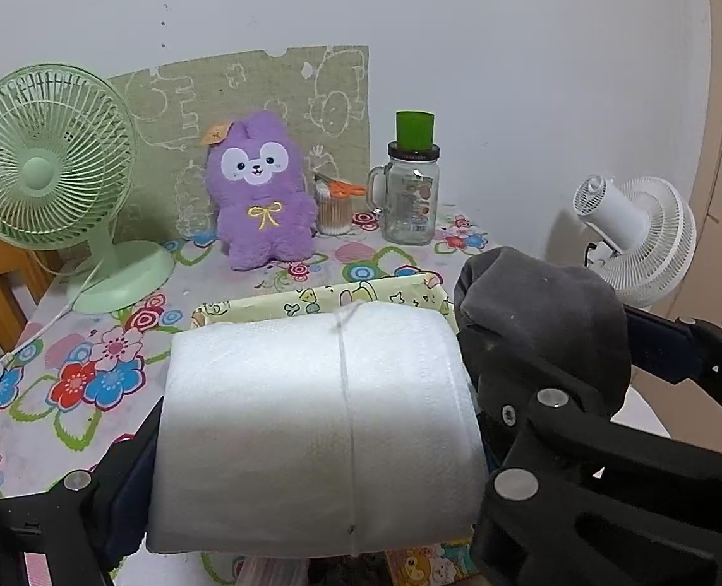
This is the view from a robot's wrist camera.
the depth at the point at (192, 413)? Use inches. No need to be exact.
~3 in.
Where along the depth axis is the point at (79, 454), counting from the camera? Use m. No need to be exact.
~0.25 m.
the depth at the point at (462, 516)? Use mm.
~77 mm.
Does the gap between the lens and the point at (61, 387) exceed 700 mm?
No.
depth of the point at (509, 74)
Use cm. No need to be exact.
~59 cm.
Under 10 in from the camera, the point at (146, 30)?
No.
